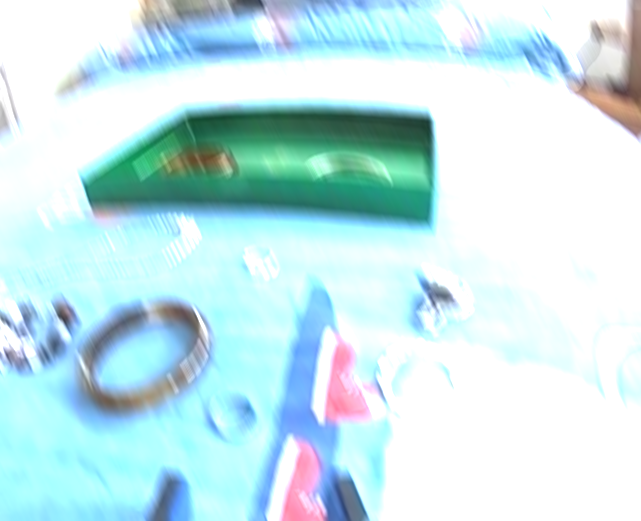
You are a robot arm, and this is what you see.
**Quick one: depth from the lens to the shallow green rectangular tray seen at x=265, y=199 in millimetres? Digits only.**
352

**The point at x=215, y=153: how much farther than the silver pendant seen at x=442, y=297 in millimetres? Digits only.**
188

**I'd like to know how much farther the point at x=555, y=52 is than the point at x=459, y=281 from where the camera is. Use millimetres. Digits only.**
914

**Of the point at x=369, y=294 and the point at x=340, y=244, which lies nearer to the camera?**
point at x=369, y=294

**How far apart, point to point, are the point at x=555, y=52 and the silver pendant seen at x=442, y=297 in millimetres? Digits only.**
1338

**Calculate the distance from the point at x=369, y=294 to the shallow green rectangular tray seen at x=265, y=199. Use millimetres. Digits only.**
129

